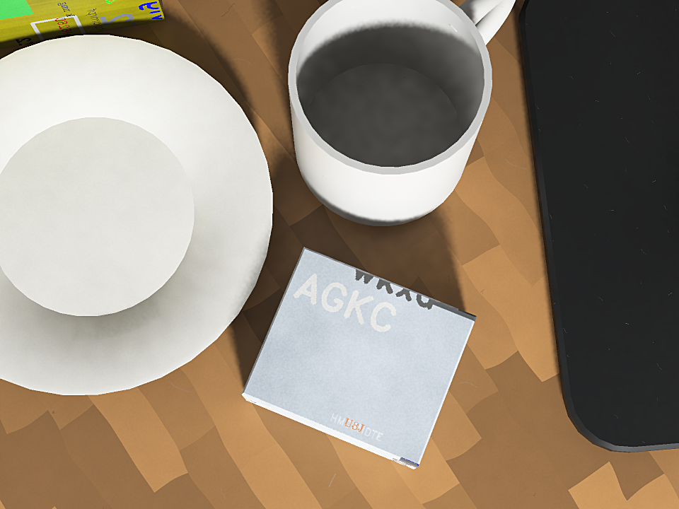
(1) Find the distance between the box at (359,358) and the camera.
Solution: About 49.7 cm.
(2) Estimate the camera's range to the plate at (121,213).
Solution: Roughly 53.5 cm.
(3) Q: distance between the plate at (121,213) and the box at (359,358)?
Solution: 12.7 cm
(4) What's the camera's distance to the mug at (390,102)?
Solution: That's 54.7 cm.
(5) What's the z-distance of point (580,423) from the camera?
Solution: The camera is 51.2 cm from point (580,423).
